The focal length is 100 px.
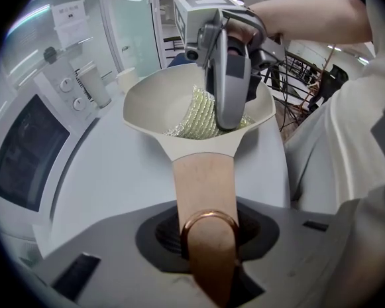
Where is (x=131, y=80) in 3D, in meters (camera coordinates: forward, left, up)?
(0.316, 0.256, 0.292)

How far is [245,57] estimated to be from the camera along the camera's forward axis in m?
0.06

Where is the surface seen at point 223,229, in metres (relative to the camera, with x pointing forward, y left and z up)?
(0.070, -0.024, -0.063)

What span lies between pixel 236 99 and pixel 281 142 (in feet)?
0.62

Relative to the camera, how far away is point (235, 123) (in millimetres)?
86

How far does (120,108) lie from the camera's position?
31.1cm

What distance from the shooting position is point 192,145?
9.2cm

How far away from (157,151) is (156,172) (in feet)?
0.15

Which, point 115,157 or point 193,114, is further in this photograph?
point 115,157

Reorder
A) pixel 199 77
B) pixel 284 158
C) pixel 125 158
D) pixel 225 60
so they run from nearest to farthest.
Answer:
pixel 225 60 → pixel 284 158 → pixel 125 158 → pixel 199 77

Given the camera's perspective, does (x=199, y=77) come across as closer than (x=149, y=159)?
No

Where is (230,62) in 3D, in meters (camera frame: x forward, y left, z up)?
(0.060, -0.030, 0.077)

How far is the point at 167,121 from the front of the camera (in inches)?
9.58

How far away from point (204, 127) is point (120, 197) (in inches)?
7.60

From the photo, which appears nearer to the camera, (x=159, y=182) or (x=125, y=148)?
(x=159, y=182)

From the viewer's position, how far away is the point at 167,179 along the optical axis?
0.556 feet

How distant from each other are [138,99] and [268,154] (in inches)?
12.39

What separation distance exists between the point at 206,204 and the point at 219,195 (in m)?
0.01

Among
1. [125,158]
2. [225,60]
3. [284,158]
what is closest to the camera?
[225,60]

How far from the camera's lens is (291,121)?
1098mm

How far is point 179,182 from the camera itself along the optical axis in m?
0.09

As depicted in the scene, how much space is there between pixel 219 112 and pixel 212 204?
79 millimetres

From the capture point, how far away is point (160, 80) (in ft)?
0.78
